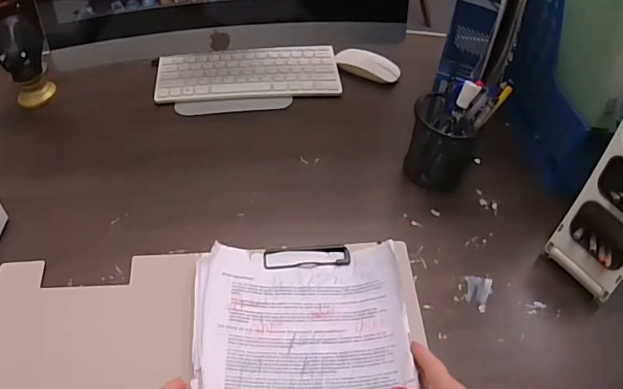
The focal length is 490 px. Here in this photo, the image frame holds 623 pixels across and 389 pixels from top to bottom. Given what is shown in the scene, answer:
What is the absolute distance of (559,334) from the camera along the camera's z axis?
1.631ft

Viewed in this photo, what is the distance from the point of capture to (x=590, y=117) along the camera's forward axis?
0.563 m

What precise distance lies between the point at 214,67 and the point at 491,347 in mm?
560

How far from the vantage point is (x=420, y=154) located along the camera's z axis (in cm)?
61.9

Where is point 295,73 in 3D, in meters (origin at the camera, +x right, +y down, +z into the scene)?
(-0.021, -0.188, 0.749)

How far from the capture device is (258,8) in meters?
1.100

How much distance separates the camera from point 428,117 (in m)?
0.598

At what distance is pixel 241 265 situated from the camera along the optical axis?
0.513 metres

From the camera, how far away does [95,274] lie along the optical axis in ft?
1.660

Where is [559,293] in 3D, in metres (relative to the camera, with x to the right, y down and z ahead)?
(0.308, 0.107, 0.541)

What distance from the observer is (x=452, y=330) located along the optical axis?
0.498 metres

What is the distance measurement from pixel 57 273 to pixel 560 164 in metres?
0.673

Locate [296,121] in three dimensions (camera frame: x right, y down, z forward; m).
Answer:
(-0.020, -0.106, 0.710)

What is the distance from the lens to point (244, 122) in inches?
27.44
